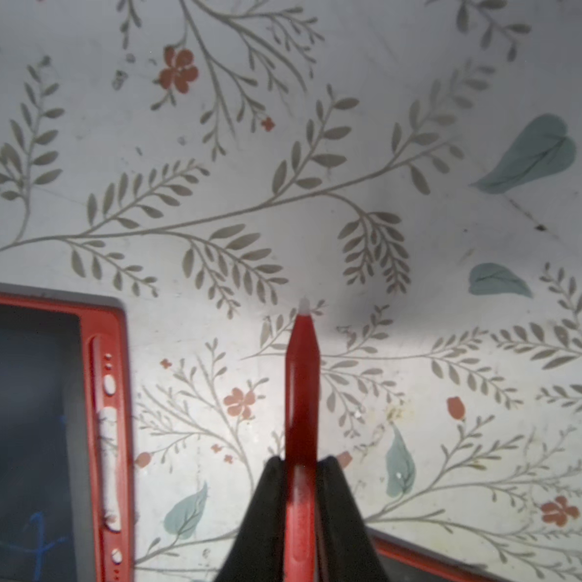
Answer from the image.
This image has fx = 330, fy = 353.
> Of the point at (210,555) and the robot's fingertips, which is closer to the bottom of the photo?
The point at (210,555).
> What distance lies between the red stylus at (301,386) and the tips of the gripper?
0.028 metres.
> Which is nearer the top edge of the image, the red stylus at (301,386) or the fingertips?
The red stylus at (301,386).
